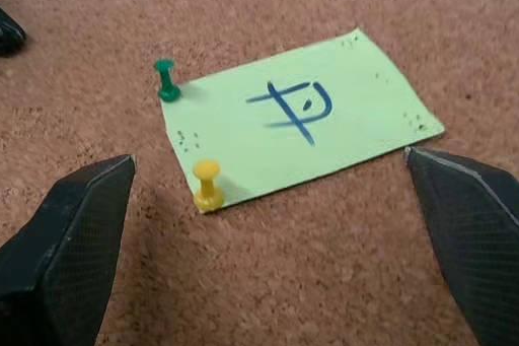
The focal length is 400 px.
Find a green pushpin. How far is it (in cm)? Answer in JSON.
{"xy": [167, 80], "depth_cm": 13.1}
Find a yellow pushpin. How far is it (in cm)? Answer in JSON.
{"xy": [207, 184], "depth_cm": 10.2}
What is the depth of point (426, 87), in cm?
12.5
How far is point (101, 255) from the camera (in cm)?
7.7
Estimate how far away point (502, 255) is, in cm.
6.6
